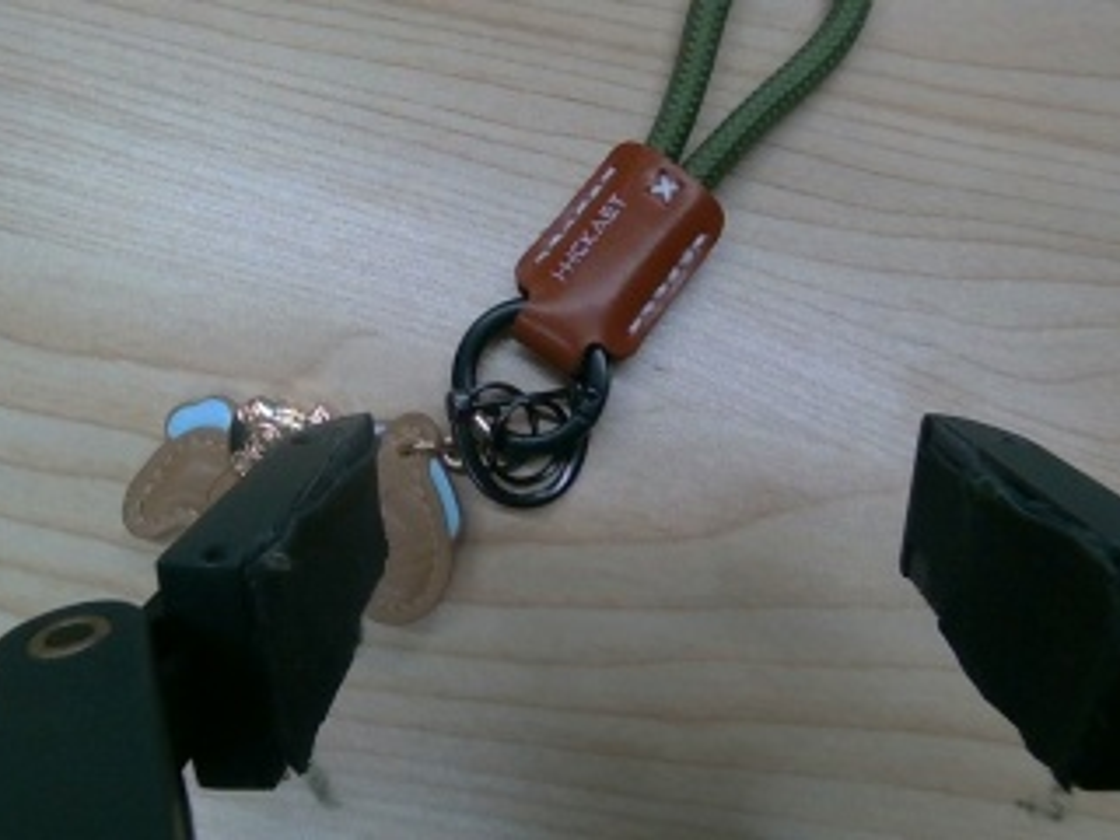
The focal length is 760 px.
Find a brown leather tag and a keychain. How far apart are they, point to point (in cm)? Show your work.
Brown leather tag: at (183, 477), depth ~ 13.1 cm
Keychain: at (607, 267), depth ~ 12.6 cm
Gap in the image plane ~ 8.1 cm
Depth gap = 13.1 - 12.6 = 0.5 cm
Distance = sqrt(gap in the image plane**2 + depth gap**2) = sqrt(8.1**2 + 0.5**2) = 8.1 cm
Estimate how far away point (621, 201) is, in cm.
12.8
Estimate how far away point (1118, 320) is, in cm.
14.0
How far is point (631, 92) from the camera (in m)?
0.143
